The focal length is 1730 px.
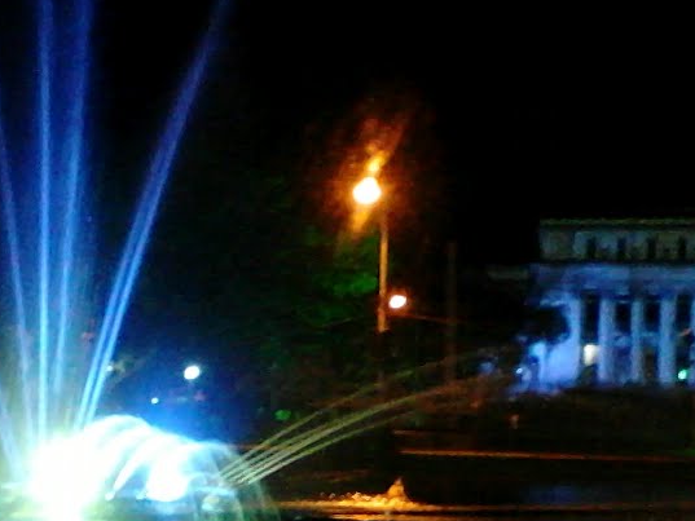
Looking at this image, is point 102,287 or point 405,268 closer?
point 102,287

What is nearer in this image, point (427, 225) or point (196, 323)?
point (196, 323)

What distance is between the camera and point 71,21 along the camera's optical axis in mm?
33879

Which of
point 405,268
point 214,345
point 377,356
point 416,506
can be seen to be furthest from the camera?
point 405,268

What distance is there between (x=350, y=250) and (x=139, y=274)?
7073 millimetres

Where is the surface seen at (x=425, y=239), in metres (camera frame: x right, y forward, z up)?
(2.86, 63.90, 0.76)

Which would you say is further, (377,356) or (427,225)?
(427,225)

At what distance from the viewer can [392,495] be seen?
29189mm

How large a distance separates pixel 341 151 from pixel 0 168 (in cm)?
1149

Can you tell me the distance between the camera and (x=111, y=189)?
124ft

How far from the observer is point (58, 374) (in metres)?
36.3

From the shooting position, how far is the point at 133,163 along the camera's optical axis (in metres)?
38.0

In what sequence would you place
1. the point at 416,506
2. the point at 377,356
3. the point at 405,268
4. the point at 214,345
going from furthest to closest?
the point at 405,268, the point at 214,345, the point at 377,356, the point at 416,506

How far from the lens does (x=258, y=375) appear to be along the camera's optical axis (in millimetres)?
43241

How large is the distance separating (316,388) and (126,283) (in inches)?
324

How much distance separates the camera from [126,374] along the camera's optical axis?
4169 cm

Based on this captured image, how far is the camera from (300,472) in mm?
34963

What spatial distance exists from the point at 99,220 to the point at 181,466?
313 inches

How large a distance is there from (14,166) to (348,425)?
13589 millimetres

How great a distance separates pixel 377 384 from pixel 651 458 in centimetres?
939

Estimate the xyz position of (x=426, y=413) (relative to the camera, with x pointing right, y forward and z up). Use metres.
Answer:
(2.86, 62.38, -5.52)

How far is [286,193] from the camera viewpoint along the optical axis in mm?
41255

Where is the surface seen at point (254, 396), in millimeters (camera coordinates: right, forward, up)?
(-2366, 43747, -3448)
